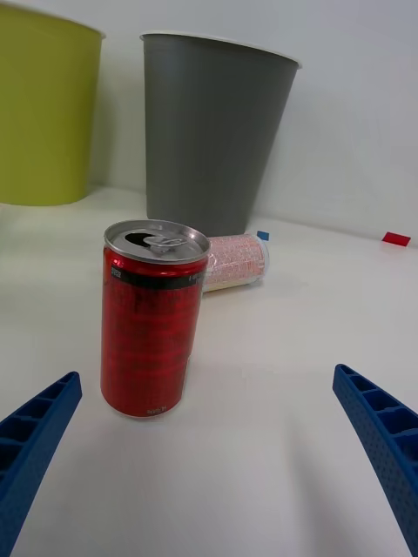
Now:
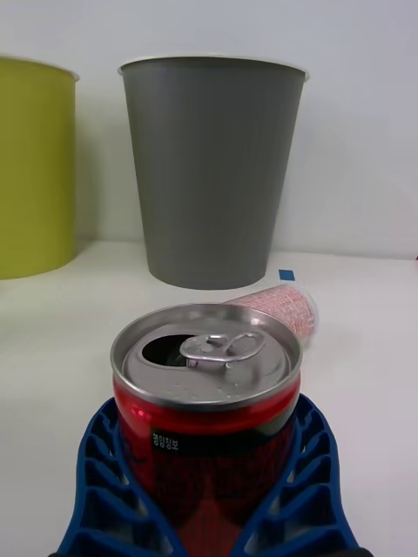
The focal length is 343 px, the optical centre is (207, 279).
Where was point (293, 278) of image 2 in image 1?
[267, 239]
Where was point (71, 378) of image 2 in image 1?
[76, 278]
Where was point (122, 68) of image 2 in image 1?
[143, 36]
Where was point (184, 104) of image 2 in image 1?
[189, 76]
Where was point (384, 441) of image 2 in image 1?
[290, 345]
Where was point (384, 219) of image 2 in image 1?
[359, 201]
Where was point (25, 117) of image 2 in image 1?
[57, 67]
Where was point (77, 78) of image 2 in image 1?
[103, 36]
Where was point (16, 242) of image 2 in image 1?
[38, 175]
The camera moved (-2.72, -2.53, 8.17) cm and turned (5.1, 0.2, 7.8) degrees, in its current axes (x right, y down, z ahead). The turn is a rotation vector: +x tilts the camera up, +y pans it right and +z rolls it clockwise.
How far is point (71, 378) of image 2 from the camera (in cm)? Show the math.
Match in image 1: (76, 278)
Lens distortion: small
Corrected for the turn = (76, 278) rotated by (-5.1, -0.2, -7.8) degrees = (77, 327)
Parallax in y = 327 - 378 = -51 px
Pixels from centre = 327 - 279 = 48 px
Depth = (focal length * move down - pixels from centre * move ahead) / parallax = (343 * (-2.53) - 48 * 8.17) / (-51) = (-867.79 - 392.16) / (-51) = -1259.95 / (-51) = 24.7 cm
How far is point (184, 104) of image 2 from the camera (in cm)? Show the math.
Match in image 1: (189, 76)
Lens distortion: small
Corrected for the turn = (189, 76) rotated by (-5.1, -0.2, -7.8) degrees = (165, 119)
Parallax in x = 165 - 184 = -19 px
Pixels from centre = 165 - 207 = -42 px
Depth = (focal length * move right - pixels from centre * move ahead) / parallax = (343 * (-2.72) - (-42) * 8.17) / (-19) = (-932.96 - (-343.14)) / (-19) = -589.82 / (-19) = 31.0 cm
